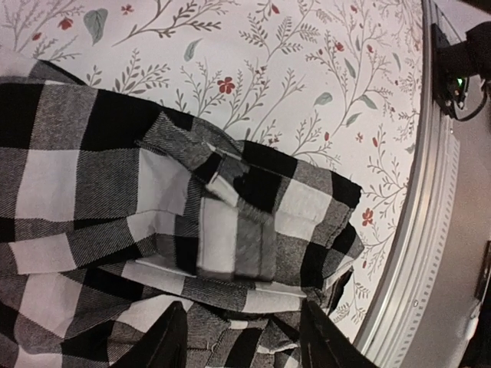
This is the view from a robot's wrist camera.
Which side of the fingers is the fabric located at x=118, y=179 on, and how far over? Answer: 7.1 centimetres to the left.
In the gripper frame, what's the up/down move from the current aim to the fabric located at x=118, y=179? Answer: 2.8 centimetres up.
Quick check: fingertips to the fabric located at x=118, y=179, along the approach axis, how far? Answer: Roughly 6.2 centimetres.
